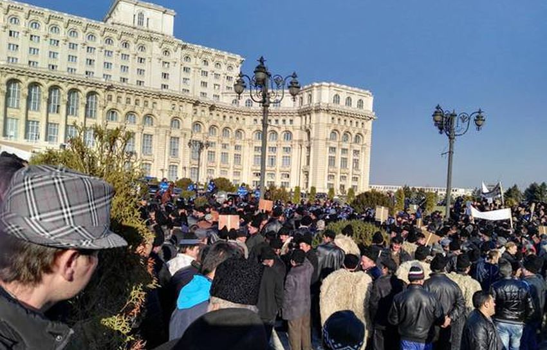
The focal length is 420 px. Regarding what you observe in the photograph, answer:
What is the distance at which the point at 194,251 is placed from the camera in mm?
6020

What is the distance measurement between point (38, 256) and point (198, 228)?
8018 mm

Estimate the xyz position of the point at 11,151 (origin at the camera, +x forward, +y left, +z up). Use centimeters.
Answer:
(766, 473, 43)

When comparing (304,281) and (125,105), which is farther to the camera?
(125,105)

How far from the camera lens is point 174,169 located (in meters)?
79.5

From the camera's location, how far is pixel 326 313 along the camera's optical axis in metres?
6.09

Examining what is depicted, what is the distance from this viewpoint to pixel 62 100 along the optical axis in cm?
7000

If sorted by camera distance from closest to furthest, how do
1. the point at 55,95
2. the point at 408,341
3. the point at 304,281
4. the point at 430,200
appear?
1. the point at 408,341
2. the point at 304,281
3. the point at 430,200
4. the point at 55,95

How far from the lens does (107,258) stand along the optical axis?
9.86 ft

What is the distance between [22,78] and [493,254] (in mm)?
74628

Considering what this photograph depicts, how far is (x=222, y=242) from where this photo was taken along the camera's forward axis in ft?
13.9

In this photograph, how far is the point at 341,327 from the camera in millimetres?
2432

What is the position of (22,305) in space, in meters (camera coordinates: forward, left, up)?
(1.22, 0.72, -0.37)

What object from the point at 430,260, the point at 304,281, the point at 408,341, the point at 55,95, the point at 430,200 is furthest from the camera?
the point at 55,95

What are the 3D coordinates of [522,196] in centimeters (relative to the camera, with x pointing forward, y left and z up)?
(4219, -2471, -217)

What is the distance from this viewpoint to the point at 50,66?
72125 mm

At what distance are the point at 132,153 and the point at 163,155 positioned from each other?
7677 cm

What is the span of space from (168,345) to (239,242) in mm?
5964

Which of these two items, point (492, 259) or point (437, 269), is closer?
point (437, 269)

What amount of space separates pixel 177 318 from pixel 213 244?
846 millimetres

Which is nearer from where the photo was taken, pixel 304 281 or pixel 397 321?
pixel 397 321

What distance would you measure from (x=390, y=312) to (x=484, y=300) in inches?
44.3

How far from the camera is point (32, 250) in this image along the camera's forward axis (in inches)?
51.3
